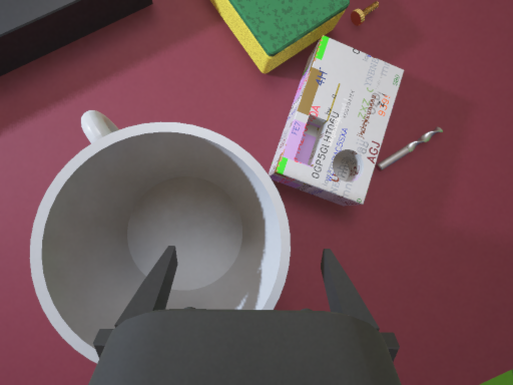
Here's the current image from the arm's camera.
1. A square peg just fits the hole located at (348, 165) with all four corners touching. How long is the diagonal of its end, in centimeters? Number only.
2
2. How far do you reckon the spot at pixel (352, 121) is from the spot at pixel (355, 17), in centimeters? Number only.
10
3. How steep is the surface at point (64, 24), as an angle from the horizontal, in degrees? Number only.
90
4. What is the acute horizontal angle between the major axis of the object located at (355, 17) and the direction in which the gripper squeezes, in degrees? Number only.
38
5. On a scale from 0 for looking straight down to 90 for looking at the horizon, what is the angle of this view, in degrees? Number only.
9
